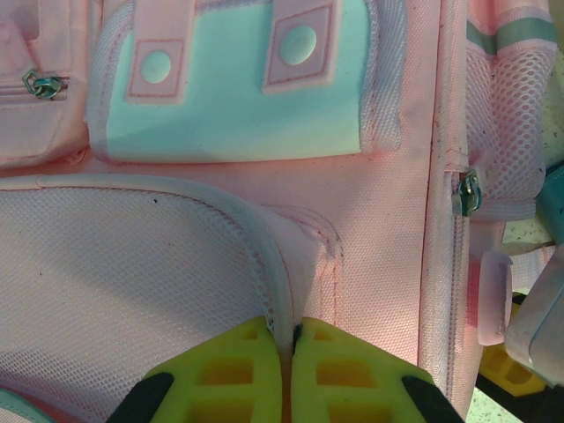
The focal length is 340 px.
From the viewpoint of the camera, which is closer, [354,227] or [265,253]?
[265,253]

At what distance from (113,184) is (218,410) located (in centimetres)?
6.7

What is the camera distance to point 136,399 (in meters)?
0.055

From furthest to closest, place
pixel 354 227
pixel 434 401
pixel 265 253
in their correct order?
1. pixel 354 227
2. pixel 265 253
3. pixel 434 401

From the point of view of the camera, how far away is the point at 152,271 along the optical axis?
9.4 centimetres

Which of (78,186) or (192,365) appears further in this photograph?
(78,186)

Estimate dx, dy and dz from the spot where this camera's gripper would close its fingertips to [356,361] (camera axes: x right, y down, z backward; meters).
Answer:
(0.014, -0.004, 0.024)

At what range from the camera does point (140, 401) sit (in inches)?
2.16

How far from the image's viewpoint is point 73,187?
9.9 cm

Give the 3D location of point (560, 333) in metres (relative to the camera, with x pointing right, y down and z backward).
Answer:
(0.075, 0.033, -0.091)

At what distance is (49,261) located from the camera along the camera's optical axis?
0.327 feet

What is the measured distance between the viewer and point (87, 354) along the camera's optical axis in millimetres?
98

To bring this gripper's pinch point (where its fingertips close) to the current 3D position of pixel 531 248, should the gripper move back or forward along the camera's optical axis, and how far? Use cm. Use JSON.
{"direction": "forward", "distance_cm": 16.0}

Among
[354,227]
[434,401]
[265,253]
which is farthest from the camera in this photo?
[354,227]

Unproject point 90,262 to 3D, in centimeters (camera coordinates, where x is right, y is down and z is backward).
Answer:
(-5.5, 1.5, -9.7)

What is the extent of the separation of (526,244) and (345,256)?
0.211m

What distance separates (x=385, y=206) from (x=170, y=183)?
0.234 feet

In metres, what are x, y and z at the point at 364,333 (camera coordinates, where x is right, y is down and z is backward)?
(0.028, 0.042, -0.118)

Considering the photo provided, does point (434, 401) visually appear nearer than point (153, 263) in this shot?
Yes

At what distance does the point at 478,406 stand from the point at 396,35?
0.274m

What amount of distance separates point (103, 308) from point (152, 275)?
1.8cm

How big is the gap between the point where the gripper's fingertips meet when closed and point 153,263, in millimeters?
41

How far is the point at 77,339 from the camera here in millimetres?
99

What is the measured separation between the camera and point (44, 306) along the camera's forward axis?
3.96 inches

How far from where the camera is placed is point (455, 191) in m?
0.118

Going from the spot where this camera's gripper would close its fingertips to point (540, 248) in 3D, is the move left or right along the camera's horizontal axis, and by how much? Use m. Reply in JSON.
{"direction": "right", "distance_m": 0.192}

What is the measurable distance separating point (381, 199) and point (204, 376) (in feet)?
0.266
